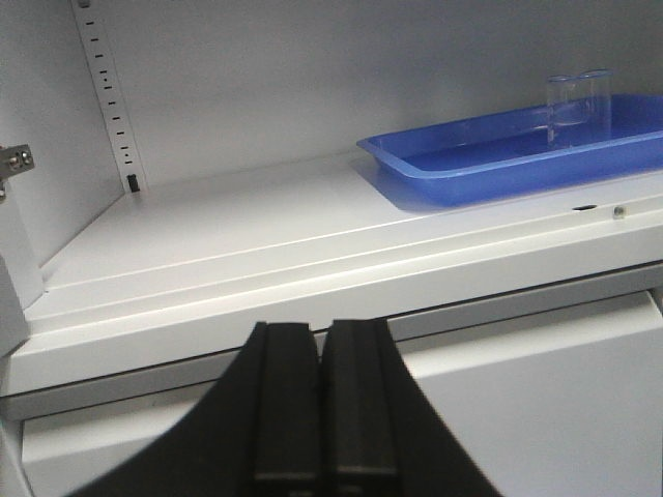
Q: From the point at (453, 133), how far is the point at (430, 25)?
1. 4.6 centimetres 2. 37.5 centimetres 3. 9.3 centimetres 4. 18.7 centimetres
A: 4.
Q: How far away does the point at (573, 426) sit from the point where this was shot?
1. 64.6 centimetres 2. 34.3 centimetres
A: 2.
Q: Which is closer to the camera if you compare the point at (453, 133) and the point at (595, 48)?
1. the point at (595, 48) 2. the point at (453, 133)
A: 2.
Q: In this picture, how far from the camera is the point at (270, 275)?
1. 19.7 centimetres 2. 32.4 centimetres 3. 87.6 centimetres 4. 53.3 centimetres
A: 2.
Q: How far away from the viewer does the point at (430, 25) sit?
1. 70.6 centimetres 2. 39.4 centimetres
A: 1.
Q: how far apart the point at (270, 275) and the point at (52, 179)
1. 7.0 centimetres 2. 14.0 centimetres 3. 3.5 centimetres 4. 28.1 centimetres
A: 4.
